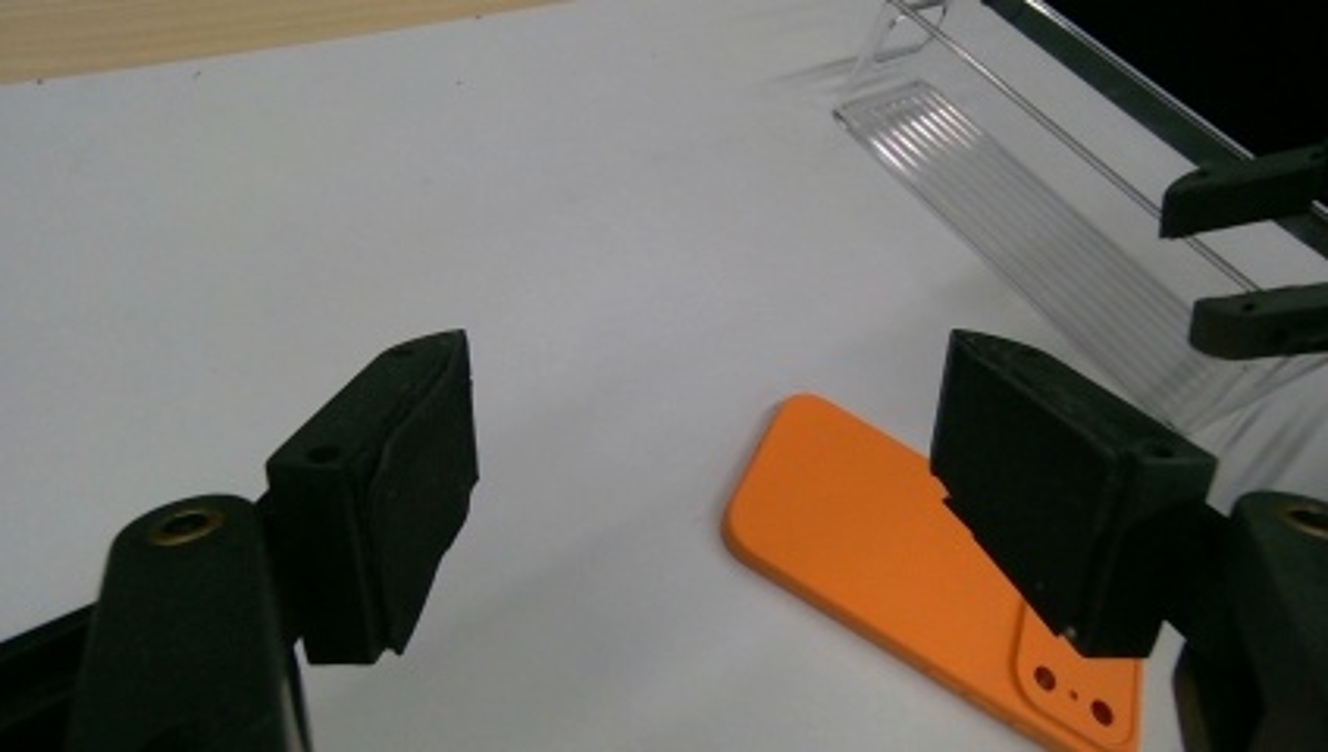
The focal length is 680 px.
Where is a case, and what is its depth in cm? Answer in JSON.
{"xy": [925, 571], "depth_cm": 23.8}
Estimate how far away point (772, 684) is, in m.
0.22
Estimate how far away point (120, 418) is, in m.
0.22
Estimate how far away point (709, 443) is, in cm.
26.0
